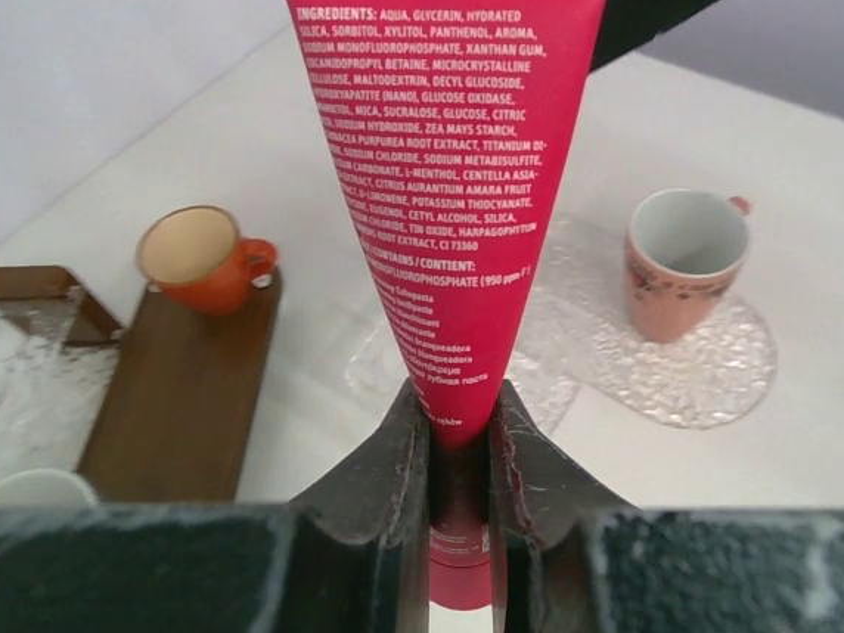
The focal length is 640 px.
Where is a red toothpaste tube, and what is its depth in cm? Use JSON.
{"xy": [446, 43], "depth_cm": 8.4}
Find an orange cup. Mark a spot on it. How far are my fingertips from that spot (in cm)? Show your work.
Where the fingertips would meet: pixel (462, 393), depth ≈ 14.9 cm
Orange cup: pixel (202, 263), depth ≈ 40.3 cm
Forward = object depth - fingertip depth = 40.3 - 14.9 = 25.4 cm
Right of the fingertips ≈ -16.8 cm
Down from the fingertips ≈ -5.2 cm
Distance = √(forward² + right² + down²) = √(25.4² + (-16.8)² + (-5.2)²) = 30.9 cm
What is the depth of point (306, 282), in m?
0.478
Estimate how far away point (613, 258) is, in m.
0.468
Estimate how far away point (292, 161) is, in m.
0.553
